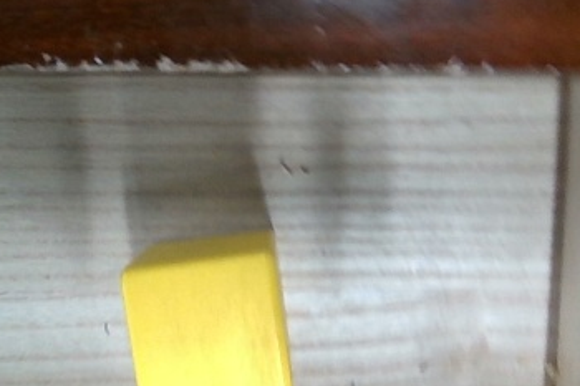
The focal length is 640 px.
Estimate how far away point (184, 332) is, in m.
0.203
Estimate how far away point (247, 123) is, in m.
0.242
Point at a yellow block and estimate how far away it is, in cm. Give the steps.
Pixel: (204, 305)
Endpoints: (130, 335), (284, 316)
Apparent span = sqrt((284 - 130)^2 + (335 - 316)^2) = 155 px
Actual span: about 4.9 cm
Distance = focal length * actual span / apparent span = 640 * 4.9 / 155 = 20.2 cm
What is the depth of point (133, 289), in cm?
20.2
